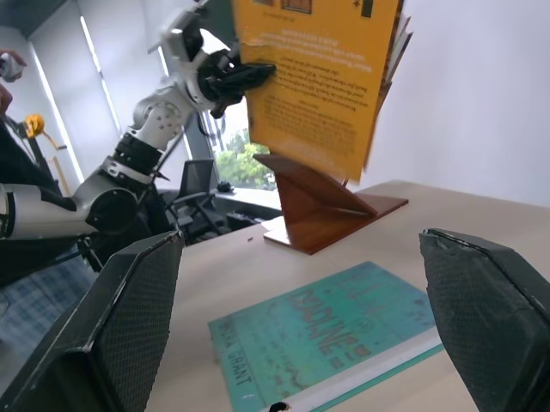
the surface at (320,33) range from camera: 0.350 metres
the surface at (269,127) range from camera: 0.457 metres
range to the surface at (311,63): 0.375 metres
